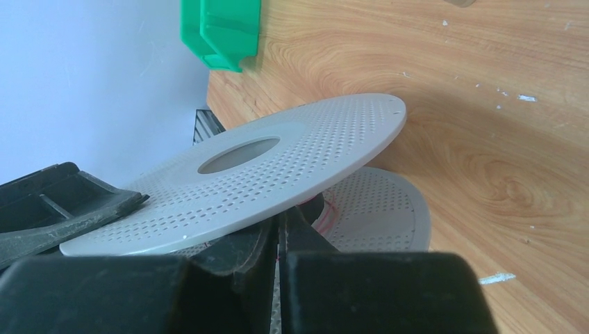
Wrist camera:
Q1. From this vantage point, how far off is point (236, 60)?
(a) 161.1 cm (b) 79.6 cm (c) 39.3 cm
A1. (c)

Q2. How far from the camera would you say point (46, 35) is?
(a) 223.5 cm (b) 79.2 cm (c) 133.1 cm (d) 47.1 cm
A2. (d)

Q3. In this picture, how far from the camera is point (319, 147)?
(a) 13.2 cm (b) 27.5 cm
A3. (a)

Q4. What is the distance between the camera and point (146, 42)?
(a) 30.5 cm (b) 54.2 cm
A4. (b)

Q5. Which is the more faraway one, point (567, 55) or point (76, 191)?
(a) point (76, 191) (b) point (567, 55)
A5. (a)

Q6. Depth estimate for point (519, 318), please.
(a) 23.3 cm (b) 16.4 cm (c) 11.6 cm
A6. (b)

